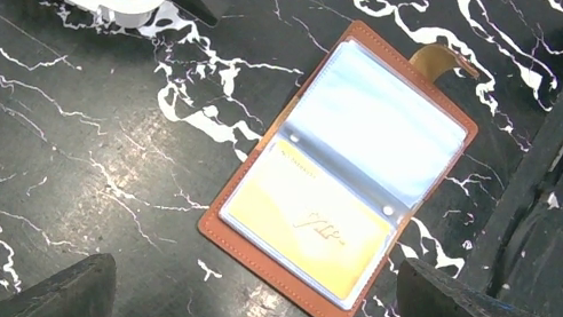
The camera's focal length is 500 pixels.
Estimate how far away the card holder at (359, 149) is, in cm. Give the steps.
Actual span ≈ 15.5 cm
Edges: (267, 281), (422, 76)
Span in the image = sqrt((422 - 267)^2 + (281 - 76)^2) = 257 px
Distance = focal length * actual span / span in the image = 500 * 15.5 / 257 = 30.2 cm
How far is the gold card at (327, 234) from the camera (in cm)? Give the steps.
Actual span ≈ 9.3 cm
Edges: (247, 174), (373, 269)
Span in the image = sqrt((373 - 247)^2 + (269 - 174)^2) = 158 px
Distance = focal length * actual span / span in the image = 500 * 9.3 / 158 = 29.4 cm
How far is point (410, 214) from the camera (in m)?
0.304
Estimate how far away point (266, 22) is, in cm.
30.8
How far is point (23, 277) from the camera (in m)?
0.254
